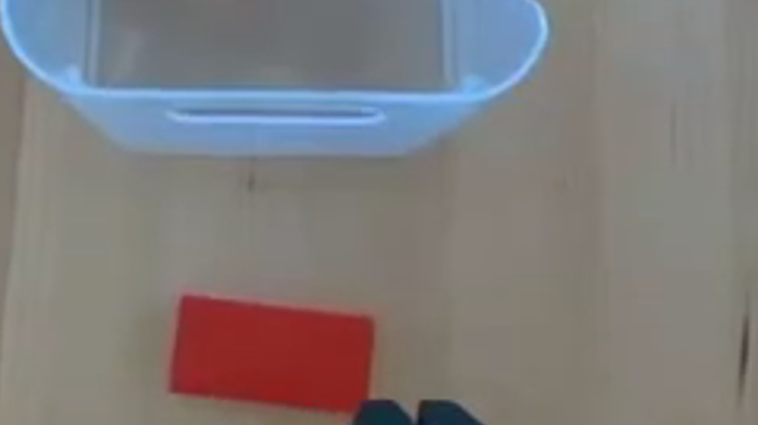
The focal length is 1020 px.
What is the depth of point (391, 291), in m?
0.329
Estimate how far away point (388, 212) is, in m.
0.333
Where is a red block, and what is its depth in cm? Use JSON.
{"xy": [272, 354], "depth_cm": 31.1}
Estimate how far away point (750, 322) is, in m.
0.335
